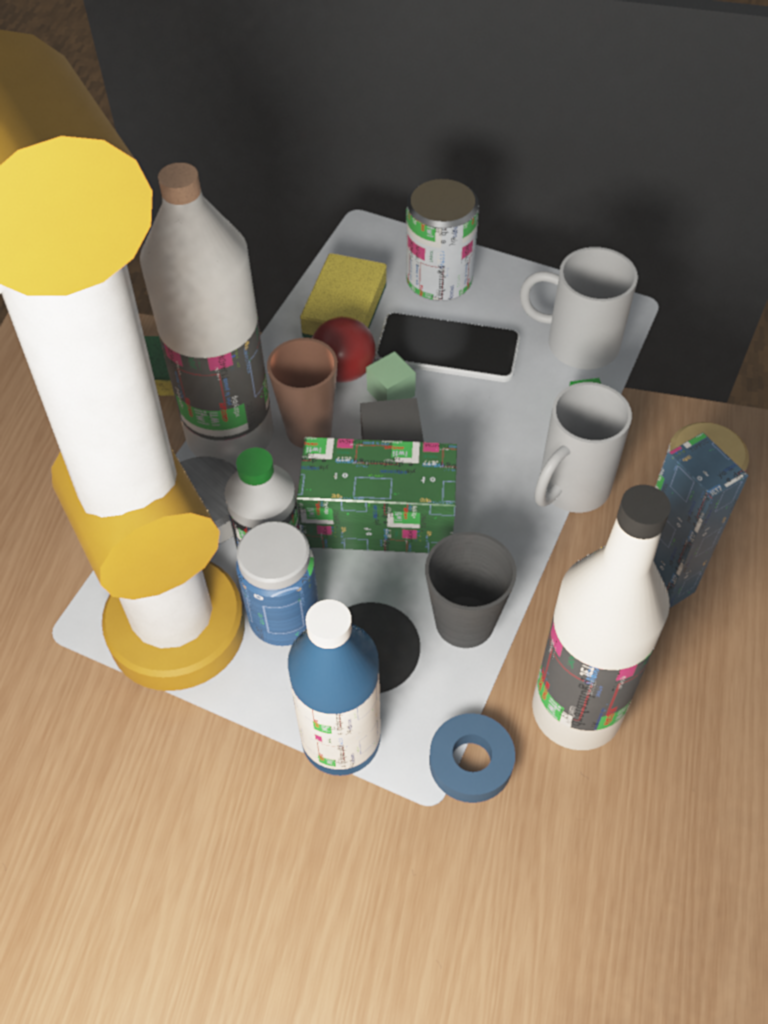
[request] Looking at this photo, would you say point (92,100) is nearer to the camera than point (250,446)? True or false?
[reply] True
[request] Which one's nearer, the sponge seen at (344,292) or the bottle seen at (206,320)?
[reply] The bottle
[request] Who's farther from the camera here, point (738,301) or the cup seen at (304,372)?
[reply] Point (738,301)
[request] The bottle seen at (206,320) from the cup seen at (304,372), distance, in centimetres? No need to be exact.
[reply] Around 17 cm
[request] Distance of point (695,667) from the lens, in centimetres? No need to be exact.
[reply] Around 93 cm
